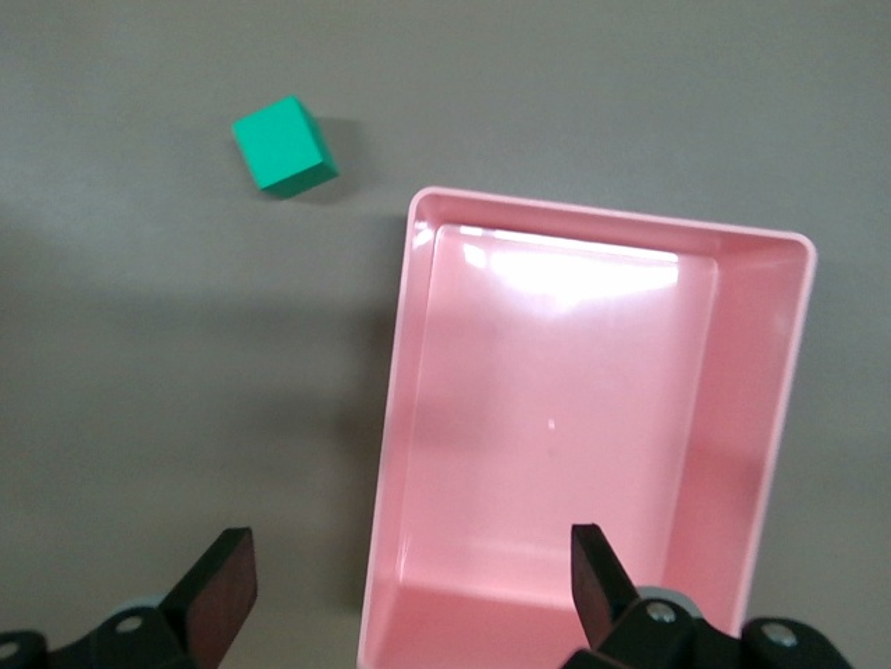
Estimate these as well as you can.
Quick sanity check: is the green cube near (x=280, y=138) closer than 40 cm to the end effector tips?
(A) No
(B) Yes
(B) Yes
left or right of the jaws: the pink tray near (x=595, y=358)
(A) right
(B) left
(A) right
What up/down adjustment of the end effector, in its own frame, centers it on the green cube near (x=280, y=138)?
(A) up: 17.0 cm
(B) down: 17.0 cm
(A) up: 17.0 cm
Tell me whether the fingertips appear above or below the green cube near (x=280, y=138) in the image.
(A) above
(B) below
(B) below
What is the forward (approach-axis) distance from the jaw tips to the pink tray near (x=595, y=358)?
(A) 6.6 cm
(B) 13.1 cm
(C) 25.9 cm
(C) 25.9 cm
